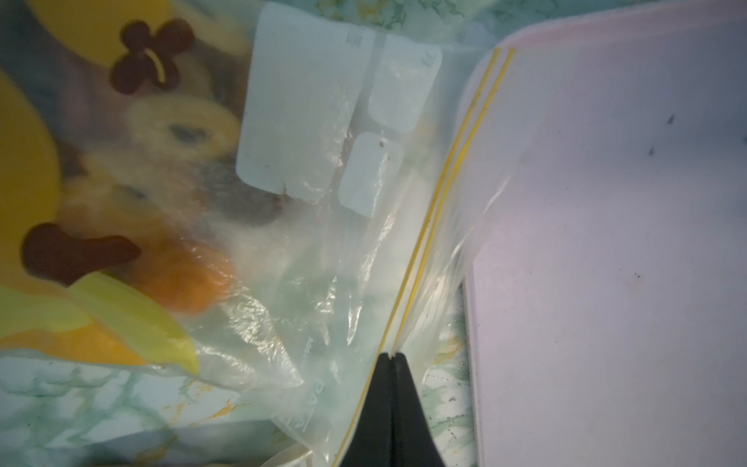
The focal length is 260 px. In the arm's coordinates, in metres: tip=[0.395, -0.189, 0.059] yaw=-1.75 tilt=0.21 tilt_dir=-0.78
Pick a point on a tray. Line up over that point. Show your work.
Tray: at (607, 243)
Where the gripper would land: (375, 295)
Error right in the picture ≈ 0.125 m
Error up in the picture ≈ 0.022 m
Picture right, in the arm's axes = (cos(yaw), sin(yaw)) = (cos(-1.75), sin(-1.75)) = (-0.178, -0.984)
Picture up, in the arm's axes = (-sin(yaw), cos(yaw)) = (0.984, -0.178)
Move = error right × picture right + error up × picture up = 0.125 × (-0.178, -0.984) + 0.022 × (0.984, -0.178) = (-0.001, -0.127) m
Goal = tip + move = (0.395, -0.189) + (-0.001, -0.127) = (0.394, -0.316) m
Distance to move = √((-0.001)² + (-0.127)²) = 0.127 m
Already lined up (within 0.02 m)? 0.127 ≥ 0.02, so no
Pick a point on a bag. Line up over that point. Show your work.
Bag: at (323, 262)
Where the gripper would land: (375, 295)
Error right in the picture ≈ -0.025 m
Error up in the picture ≈ 0.020 m
Picture right, in the arm's axes = (cos(yaw), sin(yaw)) = (cos(-1.75), sin(-1.75)) = (-0.178, -0.984)
Picture up, in the arm's axes = (-sin(yaw), cos(yaw)) = (0.984, -0.178)
Move = error right × picture right + error up × picture up = -0.025 × (-0.178, -0.984) + 0.020 × (0.984, -0.178) = (0.024, 0.021) m
Goal = tip + move = (0.395, -0.189) + (0.024, 0.021) = (0.419, -0.168) m
Distance to move = √(0.024² + 0.021²) = 0.032 m
Already lined up (within 0.02 m)? 0.032 ≥ 0.02, so no
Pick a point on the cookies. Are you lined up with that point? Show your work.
Cookies: at (181, 130)
Where the gripper would land: (375, 295)
Error right in the picture ≈ -0.075 m
Error up in the picture ≈ 0.078 m
Picture right, in the arm's axes = (cos(yaw), sin(yaw)) = (cos(-1.75), sin(-1.75)) = (-0.178, -0.984)
Picture up, in the arm's axes = (-sin(yaw), cos(yaw)) = (0.984, -0.178)
Move = error right × picture right + error up × picture up = -0.075 × (-0.178, -0.984) + 0.078 × (0.984, -0.178) = (0.090, 0.060) m
Goal = tip + move = (0.395, -0.189) + (0.090, 0.060) = (0.485, -0.129) m
Distance to move = √(0.090² + 0.060²) = 0.108 m
Lined up (within 0.02 m)? 0.108 ≥ 0.02, so no
